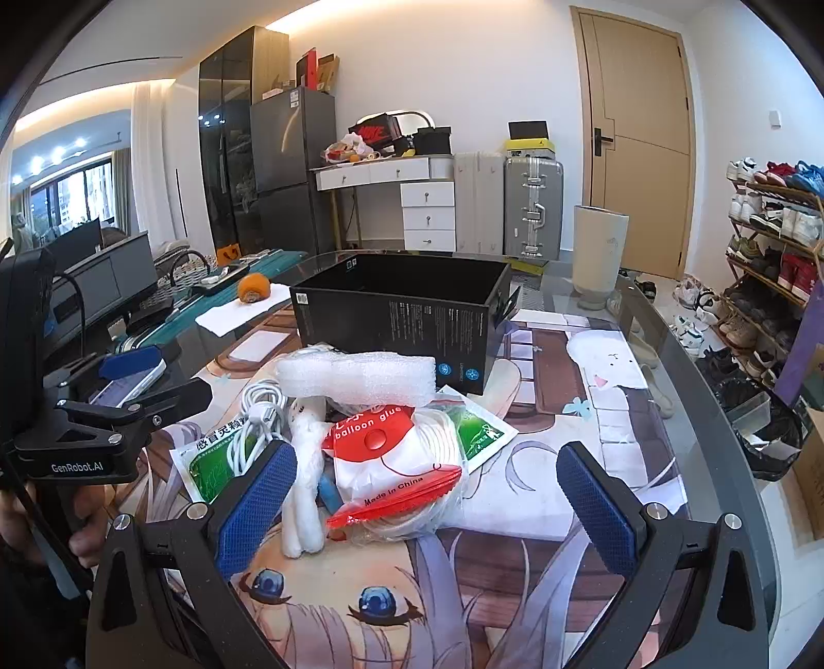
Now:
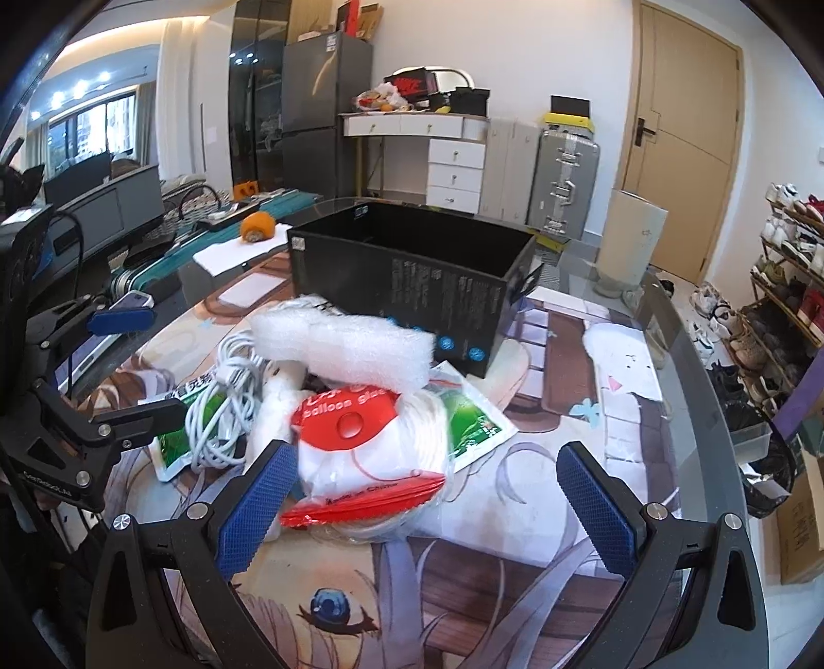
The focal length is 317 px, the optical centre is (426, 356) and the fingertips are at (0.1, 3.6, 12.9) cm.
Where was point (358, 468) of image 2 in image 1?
[388, 469]
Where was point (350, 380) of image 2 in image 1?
[371, 403]
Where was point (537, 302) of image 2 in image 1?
[521, 323]
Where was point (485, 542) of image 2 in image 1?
[505, 527]
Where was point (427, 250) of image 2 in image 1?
[415, 291]
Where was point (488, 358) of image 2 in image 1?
[483, 377]
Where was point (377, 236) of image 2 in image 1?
[369, 285]
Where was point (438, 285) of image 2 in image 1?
[430, 319]
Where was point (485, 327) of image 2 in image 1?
[475, 348]
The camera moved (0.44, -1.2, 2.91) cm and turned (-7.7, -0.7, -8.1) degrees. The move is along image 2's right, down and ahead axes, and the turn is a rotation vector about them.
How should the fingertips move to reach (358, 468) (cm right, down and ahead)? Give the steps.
Same point in image 1: (388, 469)
Lens distortion: small
Without the rotation = (388, 469) rotated by (7.7, 0.7, 8.1) degrees = (381, 417)
Disparity in y = 417 − 468 = -51 px
Pixels from centre = 417 − 356 = 61 px
Depth = (focal length × move down − pixels from centre × move ahead) / disparity = (317 × (-1.2) − 61 × 2.91) / (-51) = (-380.4 − 177.51) / (-51) = -557.91 / (-51) = 10.9 cm
Right of the camera ≈ -2.5 cm
Down from the camera ≈ 4.1 cm
Offset = (right, down, depth) − fingertips = (-2.5, 4.1, 10.9) − (0.1, 3.6, 12.9) = (-2.6, 0.5, -2.0) cm
Would closing now pinch that exact spot? maybe
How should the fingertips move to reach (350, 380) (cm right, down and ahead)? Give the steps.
Same point in image 1: (371, 403)
Lens distortion: small
Without the rotation = (371, 403) rotated by (7.7, 0.7, 8.1) degrees = (372, 352)
Disparity in y = 352 − 380 = -28 px
Pixels from centre = 352 − 356 = -4 px
Depth = (focal length × move down − pixels from centre × move ahead) / disparity = (317 × (-1.2) − (-4) × 2.91) / (-28) = (-380.4 − (-11.64)) / (-28) = -368.76 / (-28) = 13.2 cm
Right of the camera = (x − centre x) × depth / focal length = (350 − 426) × 13.2 / 317 = -3.2 cm
Down from the camera = (y − centre y) × depth / focal length = (380 − 356) × 13.2 / 317 = 1.0 cm
Offset = (right, down, depth) − fingertips = (-3.2, 1.0, 13.2) − (0.1, 3.6, 12.9) = (-3.3, -2.6, 0.3) cm
Would closing now pinch that exact spot? no
